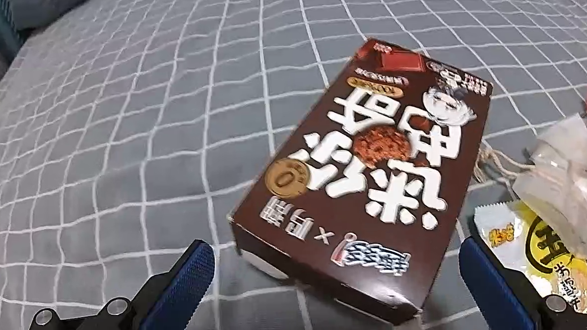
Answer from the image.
Q: What's the distance to the brown biscuit box at pixel (x=356, y=206) from the camera position (m)?
A: 0.128 m
Q: Give me the direct distance from the yellow wrapper at pixel (x=521, y=240) to the brown biscuit box at pixel (x=356, y=206). Give it in m.
A: 0.115 m
Q: Test: the brown biscuit box at pixel (x=356, y=206) width greater than 0.15 m? Yes or no?
A: no
